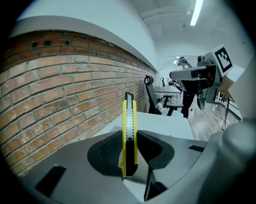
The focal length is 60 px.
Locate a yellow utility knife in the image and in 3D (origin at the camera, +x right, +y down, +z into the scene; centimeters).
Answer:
[129,115], at (0.2, 2.6, 10.7)

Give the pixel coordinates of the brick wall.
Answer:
(60, 79)

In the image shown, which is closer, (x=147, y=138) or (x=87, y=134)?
(x=147, y=138)

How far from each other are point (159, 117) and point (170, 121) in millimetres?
104

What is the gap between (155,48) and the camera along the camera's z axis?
188.5cm

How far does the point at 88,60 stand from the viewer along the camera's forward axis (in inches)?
11.54

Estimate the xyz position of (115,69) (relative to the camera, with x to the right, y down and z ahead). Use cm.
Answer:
(-11.1, -29.2, 49.9)

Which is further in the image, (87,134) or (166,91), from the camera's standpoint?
(166,91)

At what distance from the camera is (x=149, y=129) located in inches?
14.11

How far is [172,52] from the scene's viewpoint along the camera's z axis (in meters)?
1.66

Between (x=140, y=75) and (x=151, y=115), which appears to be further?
(x=140, y=75)

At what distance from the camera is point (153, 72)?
73.68 inches

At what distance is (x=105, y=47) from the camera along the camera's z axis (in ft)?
1.21

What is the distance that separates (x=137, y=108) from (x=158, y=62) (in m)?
2.38

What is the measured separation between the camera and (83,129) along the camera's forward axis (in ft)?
0.98

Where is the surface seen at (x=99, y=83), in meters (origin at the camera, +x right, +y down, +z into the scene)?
(-0.199, -0.131, 0.385)

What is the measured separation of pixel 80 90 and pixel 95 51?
0.956 ft

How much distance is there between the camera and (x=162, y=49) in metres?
1.80

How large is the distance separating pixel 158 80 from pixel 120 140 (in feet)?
9.35
